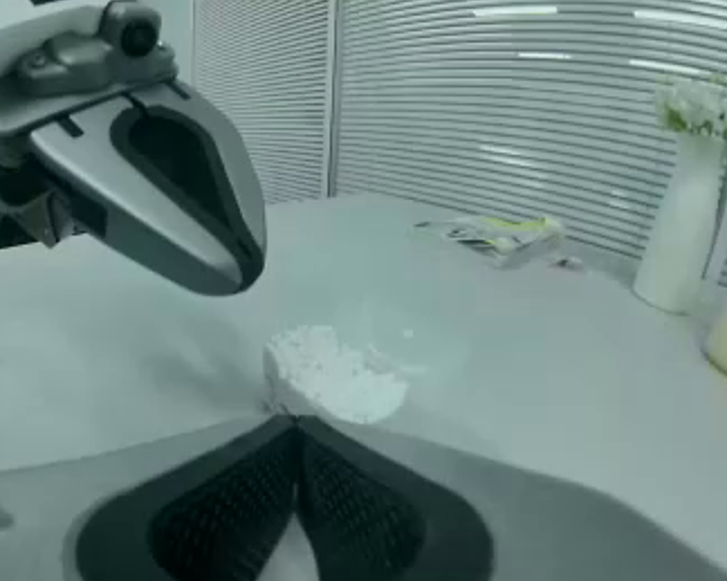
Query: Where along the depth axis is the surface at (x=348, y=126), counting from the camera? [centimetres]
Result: 106.2 cm
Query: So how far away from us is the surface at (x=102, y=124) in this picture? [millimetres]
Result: 97 mm
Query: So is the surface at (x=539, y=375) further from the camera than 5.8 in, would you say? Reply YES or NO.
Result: YES
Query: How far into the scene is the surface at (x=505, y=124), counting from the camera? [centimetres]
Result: 77.8 cm
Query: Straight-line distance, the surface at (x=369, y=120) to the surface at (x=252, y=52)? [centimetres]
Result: 72.4 cm
